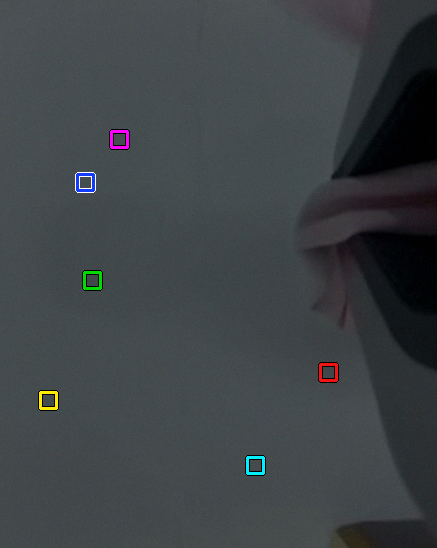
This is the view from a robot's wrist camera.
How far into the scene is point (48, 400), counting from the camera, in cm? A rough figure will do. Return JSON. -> {"estimate_cm": 42}
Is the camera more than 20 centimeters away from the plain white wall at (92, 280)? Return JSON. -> {"estimate": true}
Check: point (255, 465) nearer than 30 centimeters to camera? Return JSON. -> {"estimate": false}
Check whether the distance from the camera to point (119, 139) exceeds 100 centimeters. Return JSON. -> {"estimate": false}
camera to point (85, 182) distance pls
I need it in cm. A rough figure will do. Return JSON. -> {"estimate_cm": 47}
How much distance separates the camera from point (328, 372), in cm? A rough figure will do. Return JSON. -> {"estimate_cm": 48}
